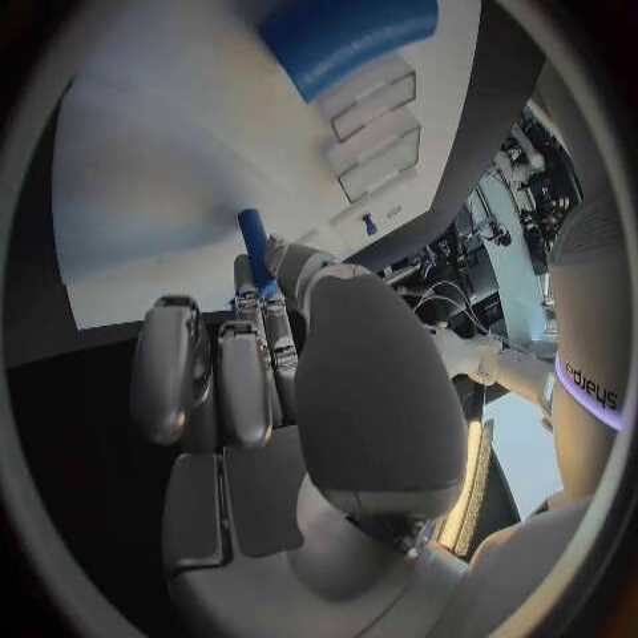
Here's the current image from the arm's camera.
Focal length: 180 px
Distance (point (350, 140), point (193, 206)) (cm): 11.0
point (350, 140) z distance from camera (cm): 9.0
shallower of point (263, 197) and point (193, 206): point (193, 206)
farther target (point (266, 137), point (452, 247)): point (452, 247)
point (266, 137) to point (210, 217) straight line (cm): 6.5
